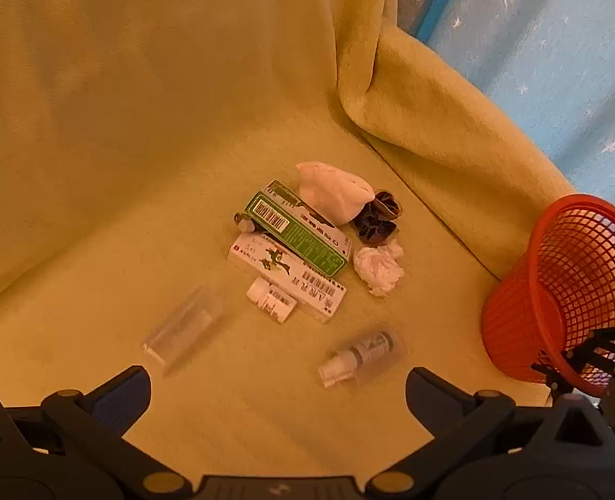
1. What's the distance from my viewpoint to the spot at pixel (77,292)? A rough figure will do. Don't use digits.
thirty-four centimetres
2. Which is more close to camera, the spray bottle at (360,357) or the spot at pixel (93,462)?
the spot at pixel (93,462)
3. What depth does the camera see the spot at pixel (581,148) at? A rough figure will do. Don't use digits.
forty-seven centimetres
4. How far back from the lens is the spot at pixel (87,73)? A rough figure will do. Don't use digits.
twenty-five centimetres
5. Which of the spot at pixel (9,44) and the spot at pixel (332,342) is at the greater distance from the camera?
the spot at pixel (332,342)
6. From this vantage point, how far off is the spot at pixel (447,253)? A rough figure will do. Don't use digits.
fifty-one centimetres
